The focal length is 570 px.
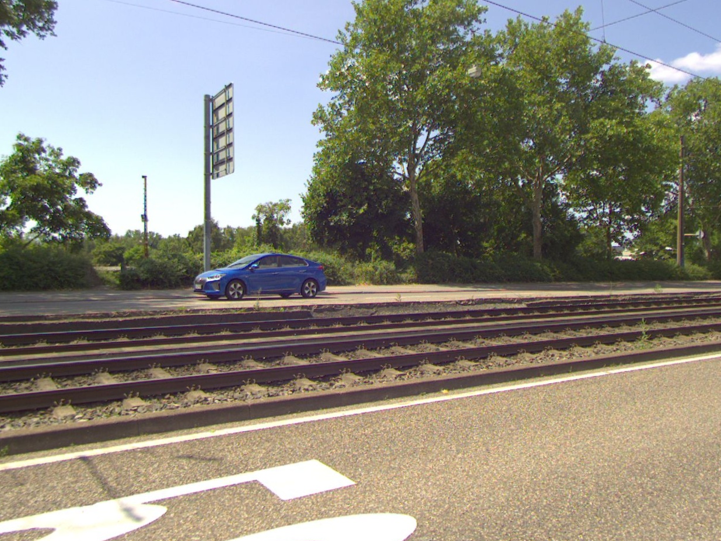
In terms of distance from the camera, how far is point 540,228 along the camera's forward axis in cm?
3883

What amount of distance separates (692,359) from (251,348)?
20.8 feet

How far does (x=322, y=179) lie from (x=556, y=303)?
18.0 meters

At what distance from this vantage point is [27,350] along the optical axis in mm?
7205

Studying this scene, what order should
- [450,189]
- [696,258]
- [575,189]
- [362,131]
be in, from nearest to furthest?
1. [362,131]
2. [450,189]
3. [575,189]
4. [696,258]

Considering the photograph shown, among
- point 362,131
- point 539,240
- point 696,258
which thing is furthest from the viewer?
point 696,258

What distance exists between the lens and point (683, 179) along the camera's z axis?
5077 centimetres

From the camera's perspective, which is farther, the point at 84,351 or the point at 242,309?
the point at 242,309

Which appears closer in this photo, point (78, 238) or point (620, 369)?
point (620, 369)

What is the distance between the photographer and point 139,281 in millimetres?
22093

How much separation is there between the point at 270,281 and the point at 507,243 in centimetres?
2660

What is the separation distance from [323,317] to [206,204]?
13.0 meters

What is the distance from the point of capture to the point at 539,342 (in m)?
9.74

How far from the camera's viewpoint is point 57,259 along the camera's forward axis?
20.6 m

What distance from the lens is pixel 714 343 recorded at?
10.3m

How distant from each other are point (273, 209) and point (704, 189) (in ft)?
130

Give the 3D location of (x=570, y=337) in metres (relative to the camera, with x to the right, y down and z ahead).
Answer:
(3.58, 1.10, 10.30)

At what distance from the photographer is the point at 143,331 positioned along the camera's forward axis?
33.7 ft

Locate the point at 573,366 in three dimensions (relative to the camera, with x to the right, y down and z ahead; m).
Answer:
(2.80, 1.21, 7.96)

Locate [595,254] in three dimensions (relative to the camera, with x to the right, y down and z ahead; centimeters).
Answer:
(1704, -114, 4373)

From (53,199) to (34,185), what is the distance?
5.28 ft

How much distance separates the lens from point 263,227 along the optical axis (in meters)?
32.7

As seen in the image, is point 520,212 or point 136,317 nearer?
point 136,317
